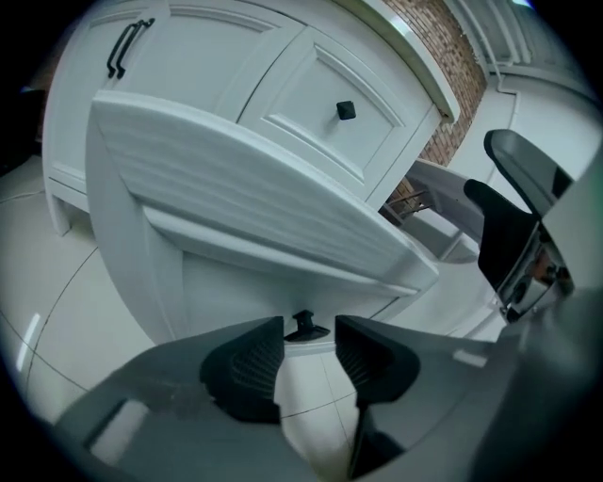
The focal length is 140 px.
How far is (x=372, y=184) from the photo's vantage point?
0.27 meters

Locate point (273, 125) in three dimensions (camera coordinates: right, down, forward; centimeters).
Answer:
(-4.6, -18.0, 18.0)

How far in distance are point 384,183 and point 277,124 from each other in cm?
24.1

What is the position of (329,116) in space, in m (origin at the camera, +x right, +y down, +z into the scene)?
(0.042, -0.207, 0.186)

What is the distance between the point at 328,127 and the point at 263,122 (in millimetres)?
105

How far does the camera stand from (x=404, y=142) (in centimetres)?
22.2

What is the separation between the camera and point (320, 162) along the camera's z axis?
0.23 meters

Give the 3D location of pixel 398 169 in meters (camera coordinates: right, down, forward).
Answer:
(0.207, -0.159, 0.258)

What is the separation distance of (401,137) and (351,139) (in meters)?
0.12

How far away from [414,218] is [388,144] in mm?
939

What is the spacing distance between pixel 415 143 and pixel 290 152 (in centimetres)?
27.6

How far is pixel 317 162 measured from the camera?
22.6 cm

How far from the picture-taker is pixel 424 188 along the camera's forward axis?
1.789 feet

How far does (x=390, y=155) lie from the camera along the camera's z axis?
0.779ft

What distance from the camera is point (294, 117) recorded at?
0.18m

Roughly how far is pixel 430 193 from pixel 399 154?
0.51 m

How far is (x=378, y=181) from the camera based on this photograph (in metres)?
0.27

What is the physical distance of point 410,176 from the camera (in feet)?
1.83
